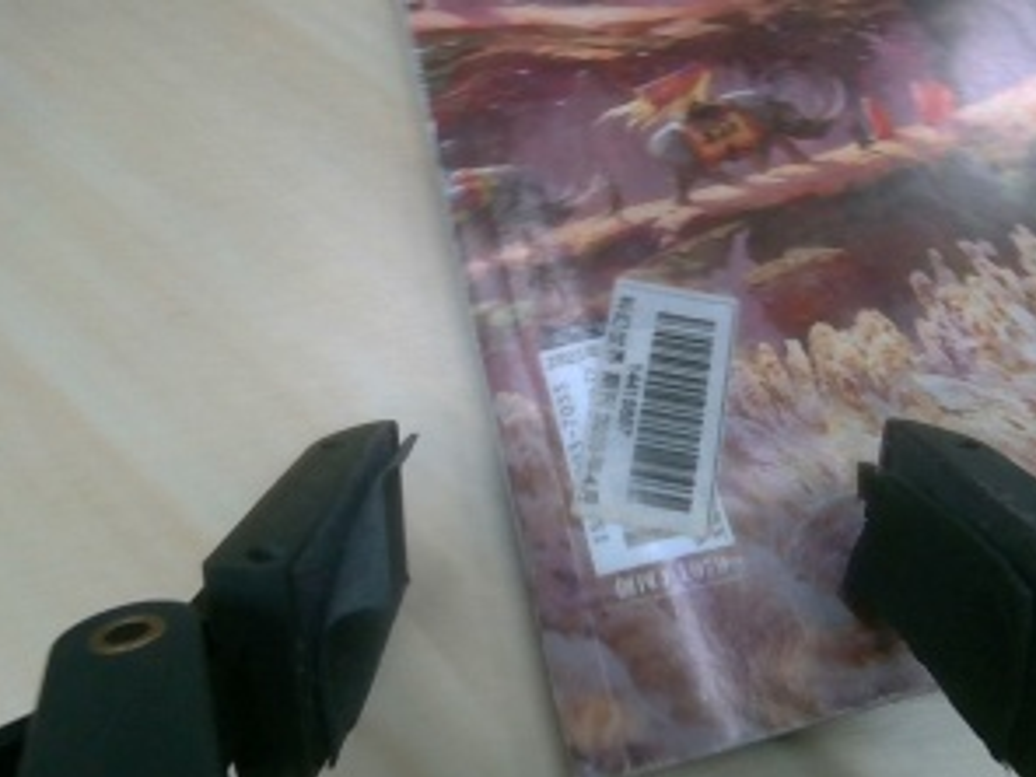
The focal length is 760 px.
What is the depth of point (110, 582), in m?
0.126
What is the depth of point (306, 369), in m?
0.140
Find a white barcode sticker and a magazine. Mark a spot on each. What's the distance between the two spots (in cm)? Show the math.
White barcode sticker: at (645, 488), depth ≈ 12.4 cm
Magazine: at (831, 215), depth ≈ 14.4 cm
Gap in the image plane ≈ 6.2 cm
Depth gap = 14.4 - 12.4 = 2.0 cm
Distance = √(gap in the image plane² + depth gap²) = √(6.2² + 2.0²) = 6.5 cm
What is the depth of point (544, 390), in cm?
13.1
